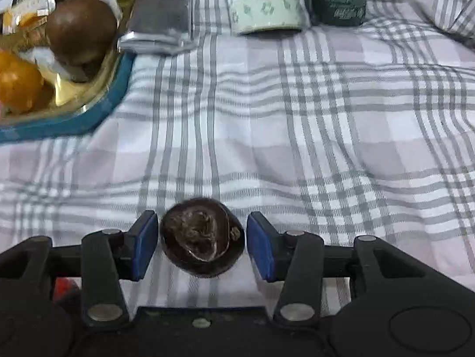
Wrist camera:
How far should the jaws open to grab the dark round fruit? I need it in mm. Reply in plain English. Answer: Looks like 38mm.
Could you work out the distance between the dark round fruit near column 202, row 243 and the plaid cloth near column 327, row 122? I need it in mm. Reply in plain English. Answer: About 125mm.
The dark round fruit or the plaid cloth: which one is farther away from the camera? Reply in plain English. Answer: the plaid cloth
